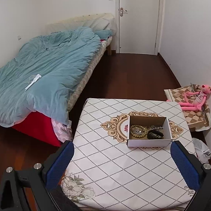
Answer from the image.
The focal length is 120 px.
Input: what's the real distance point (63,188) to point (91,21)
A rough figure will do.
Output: I get 2460 mm.
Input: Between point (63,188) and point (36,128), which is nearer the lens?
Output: It's point (63,188).
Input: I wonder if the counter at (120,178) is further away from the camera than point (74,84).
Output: No.
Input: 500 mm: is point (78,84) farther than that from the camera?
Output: Yes.
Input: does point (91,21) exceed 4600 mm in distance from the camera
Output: No.
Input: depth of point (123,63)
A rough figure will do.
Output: I'd say 2022 mm.
